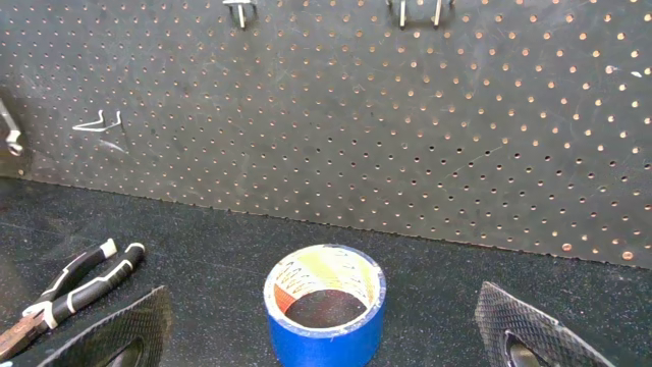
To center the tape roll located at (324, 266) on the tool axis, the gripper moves 0.3 cm left and 12.1 cm down.
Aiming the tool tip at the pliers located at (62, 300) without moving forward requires 23.0 cm left and 14.9 cm down.
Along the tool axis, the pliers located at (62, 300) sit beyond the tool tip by 12.8 cm.
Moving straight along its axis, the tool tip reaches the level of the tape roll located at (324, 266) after 14.5 cm.
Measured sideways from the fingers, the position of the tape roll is 0.3 cm left.
